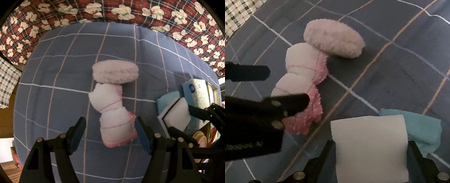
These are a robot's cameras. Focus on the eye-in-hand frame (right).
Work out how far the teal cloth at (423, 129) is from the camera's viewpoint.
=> It's 140 millimetres away.
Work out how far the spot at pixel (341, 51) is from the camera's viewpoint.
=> It's 174 millimetres away.
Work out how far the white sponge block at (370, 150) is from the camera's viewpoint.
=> It's 107 millimetres away.
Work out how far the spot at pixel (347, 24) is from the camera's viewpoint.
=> It's 239 millimetres away.
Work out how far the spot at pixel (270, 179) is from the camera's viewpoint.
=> It's 182 millimetres away.
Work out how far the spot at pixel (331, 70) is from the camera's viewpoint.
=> It's 213 millimetres away.
